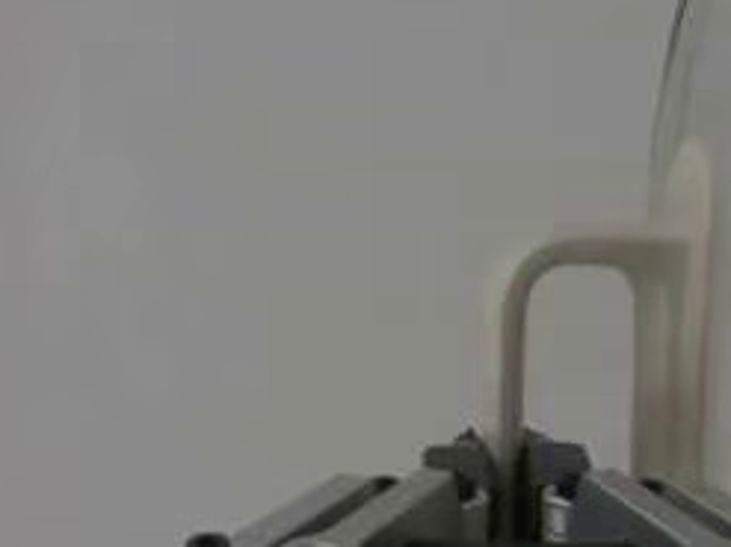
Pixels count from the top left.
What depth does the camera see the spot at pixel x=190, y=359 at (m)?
0.580 metres

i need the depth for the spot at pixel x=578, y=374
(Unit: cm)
54.9 centimetres

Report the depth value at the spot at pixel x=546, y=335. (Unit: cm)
55.1 centimetres

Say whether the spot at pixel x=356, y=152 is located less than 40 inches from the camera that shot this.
yes

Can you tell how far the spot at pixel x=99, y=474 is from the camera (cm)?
59.1 centimetres

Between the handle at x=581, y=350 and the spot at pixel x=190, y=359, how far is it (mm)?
225 millimetres

